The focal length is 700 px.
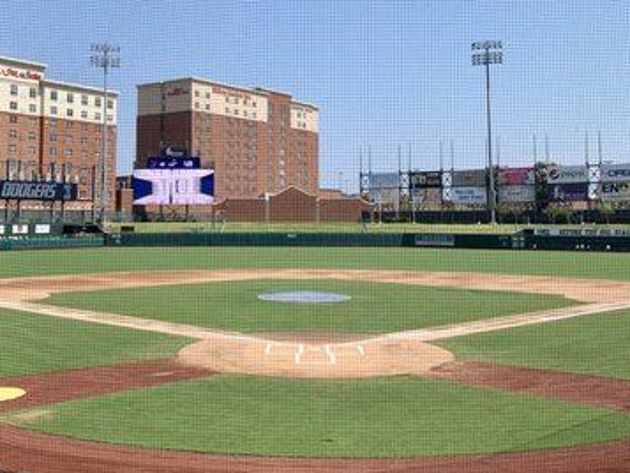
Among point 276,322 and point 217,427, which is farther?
point 276,322

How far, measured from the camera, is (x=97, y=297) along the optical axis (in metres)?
32.6

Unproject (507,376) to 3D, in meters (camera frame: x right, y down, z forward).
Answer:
(4.79, 3.52, 18.12)

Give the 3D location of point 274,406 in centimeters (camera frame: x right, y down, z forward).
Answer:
(-88, 365, 1515)

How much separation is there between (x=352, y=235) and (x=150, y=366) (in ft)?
178

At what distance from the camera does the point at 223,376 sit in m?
17.6

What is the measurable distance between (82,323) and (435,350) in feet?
41.4

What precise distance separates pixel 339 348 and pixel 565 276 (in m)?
27.5

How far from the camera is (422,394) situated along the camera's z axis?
16436mm

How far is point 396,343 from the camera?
22.5m

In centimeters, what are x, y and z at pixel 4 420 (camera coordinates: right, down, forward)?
(-623, 371, 1379)

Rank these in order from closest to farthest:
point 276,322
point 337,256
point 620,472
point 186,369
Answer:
point 620,472
point 186,369
point 276,322
point 337,256

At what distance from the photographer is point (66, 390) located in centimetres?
1615

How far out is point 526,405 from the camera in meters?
15.7

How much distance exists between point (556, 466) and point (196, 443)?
617 cm

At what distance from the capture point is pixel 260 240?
73.0 meters

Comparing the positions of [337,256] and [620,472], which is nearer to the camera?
[620,472]

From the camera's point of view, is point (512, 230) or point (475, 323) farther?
point (512, 230)

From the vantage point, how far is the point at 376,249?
2811 inches

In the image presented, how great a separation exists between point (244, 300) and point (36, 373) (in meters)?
14.9

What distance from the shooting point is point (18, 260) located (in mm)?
53935

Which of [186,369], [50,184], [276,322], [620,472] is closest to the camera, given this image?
[620,472]

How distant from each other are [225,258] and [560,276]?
2644 centimetres
